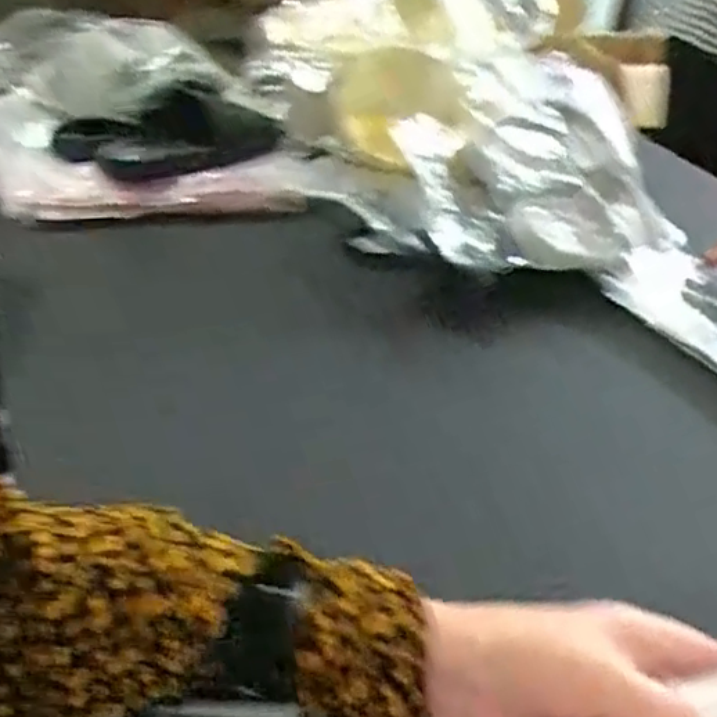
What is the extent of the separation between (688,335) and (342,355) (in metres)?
0.365

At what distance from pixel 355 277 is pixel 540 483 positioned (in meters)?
0.344

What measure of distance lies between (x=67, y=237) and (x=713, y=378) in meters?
0.714

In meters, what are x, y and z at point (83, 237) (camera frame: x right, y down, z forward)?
(-0.306, -0.135, 0.951)

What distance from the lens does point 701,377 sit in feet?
2.923

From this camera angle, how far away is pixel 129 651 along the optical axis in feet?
1.194

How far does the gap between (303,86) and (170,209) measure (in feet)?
0.762

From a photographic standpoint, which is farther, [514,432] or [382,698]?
[514,432]

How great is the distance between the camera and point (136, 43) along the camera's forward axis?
1.106 meters

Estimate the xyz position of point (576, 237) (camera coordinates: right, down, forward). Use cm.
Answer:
(22.3, -12.4, 87.8)

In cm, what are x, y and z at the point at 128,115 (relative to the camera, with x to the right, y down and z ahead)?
(-28.2, -29.7, 104.5)

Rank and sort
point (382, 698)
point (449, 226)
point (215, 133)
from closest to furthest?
point (382, 698) < point (449, 226) < point (215, 133)

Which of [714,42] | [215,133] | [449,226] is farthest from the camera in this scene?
[714,42]

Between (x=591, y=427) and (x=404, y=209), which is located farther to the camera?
(x=591, y=427)

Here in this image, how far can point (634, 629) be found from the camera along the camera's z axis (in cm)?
36.0

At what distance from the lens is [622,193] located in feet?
3.372

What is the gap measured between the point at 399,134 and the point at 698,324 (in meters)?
0.358

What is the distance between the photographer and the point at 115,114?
41.41 inches

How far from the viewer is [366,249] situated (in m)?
0.835

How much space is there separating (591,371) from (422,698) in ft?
2.046

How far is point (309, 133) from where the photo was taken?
1.152 metres

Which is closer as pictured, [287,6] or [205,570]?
[205,570]

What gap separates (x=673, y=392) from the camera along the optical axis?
90.6 cm
